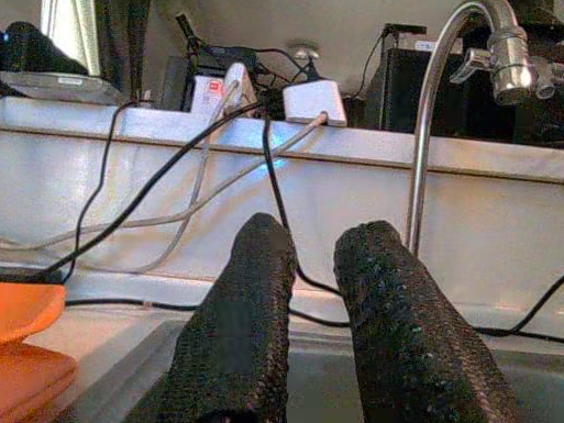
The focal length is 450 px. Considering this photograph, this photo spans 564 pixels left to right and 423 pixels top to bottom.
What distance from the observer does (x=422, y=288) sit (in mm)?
73

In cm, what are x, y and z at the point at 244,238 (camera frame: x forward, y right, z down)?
(9.5, -0.8, 0.6)

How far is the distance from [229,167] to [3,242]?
28.6cm

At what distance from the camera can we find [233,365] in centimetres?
6.1

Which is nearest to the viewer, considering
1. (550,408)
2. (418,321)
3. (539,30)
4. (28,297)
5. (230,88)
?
(418,321)

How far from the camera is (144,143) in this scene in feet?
1.759

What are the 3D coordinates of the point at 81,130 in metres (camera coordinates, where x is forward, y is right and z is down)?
(0.527, -0.242, -0.098)

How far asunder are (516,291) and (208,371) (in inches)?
22.46

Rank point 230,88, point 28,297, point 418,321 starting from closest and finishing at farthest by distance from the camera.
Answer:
point 418,321 → point 28,297 → point 230,88

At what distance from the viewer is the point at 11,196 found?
0.539 meters

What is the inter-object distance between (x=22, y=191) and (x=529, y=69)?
55.1cm

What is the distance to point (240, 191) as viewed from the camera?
52.8 centimetres

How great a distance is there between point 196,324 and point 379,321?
31 mm

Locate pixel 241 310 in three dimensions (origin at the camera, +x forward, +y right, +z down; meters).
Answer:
(0.070, -0.007, 0.016)

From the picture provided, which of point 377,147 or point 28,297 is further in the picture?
point 377,147

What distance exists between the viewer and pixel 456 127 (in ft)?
1.975

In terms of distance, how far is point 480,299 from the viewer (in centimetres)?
54.2

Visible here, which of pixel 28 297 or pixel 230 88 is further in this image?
pixel 230 88

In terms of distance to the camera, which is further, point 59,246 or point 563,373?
point 59,246

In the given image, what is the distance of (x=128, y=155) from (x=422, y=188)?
35.0 cm

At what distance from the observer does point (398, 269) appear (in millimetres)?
79

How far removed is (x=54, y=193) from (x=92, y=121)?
102mm

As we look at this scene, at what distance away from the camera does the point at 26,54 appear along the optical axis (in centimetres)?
58.0
